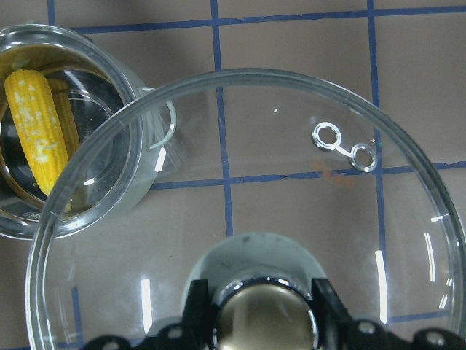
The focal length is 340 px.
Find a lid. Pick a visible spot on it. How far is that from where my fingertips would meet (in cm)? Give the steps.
Where the fingertips would meet: pixel (259, 297), depth ≈ 16.0 cm
Lid: pixel (282, 153), depth ≈ 50.6 cm
Ahead = object depth - fingertip depth = 50.6 - 16.0 = 34.6 cm
Right of the fingertips ≈ 5.9 cm
Down from the fingertips ≈ -9.0 cm
Straight-line distance = sqrt(ahead^2 + right^2 + down^2) = sqrt(34.6^2 + 5.9^2 + (-9.0)^2) = 36.2 cm
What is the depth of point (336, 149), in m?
0.49
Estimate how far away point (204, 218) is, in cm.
51.9
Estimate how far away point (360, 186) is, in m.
0.52
